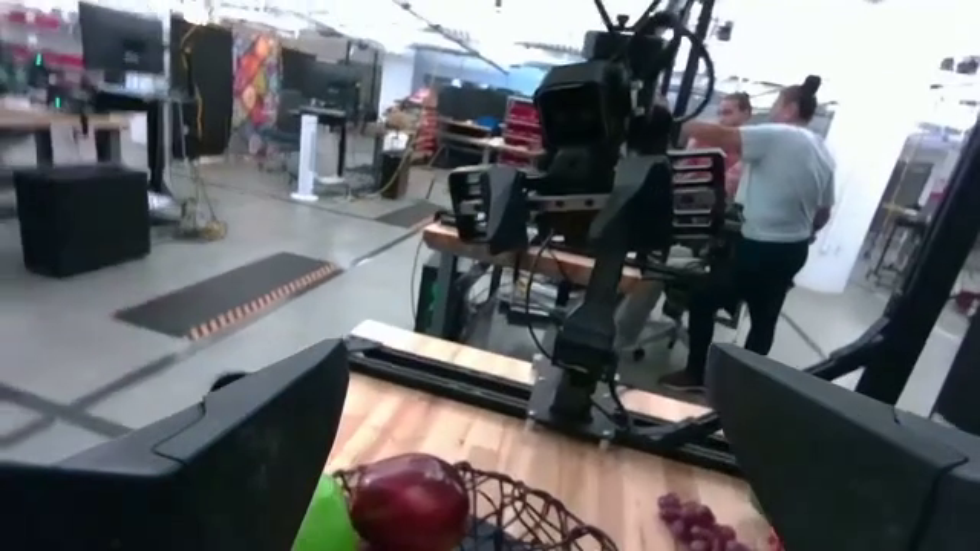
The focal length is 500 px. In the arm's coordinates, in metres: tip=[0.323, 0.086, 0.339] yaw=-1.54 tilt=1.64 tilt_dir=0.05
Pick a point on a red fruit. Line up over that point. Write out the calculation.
Red fruit: at (406, 501)
Where the gripper would land: below the picture
Gap right in the picture ~ -0.039 m
Gap up in the picture ~ 0.193 m
Picture right, in the arm's axes = (cos(yaw), sin(yaw)) = (cos(-1.54), sin(-1.54)) = (0.031, -1.000)
Picture up, in the arm's axes = (-sin(yaw), cos(yaw)) = (1.000, 0.031)
Move = gap right * picture right + gap up * picture up = -0.039 * (0.031, -1.000) + 0.193 * (1.000, 0.031) = (0.192, 0.045) m
Goal = tip + move = (0.323, 0.086) + (0.192, 0.045) = (0.515, 0.131) m
Distance to move = sqrt(0.192**2 + 0.045**2) = 0.197 m
Lined up before moving (within 0.02 m)? 0.197 >= 0.02, so no
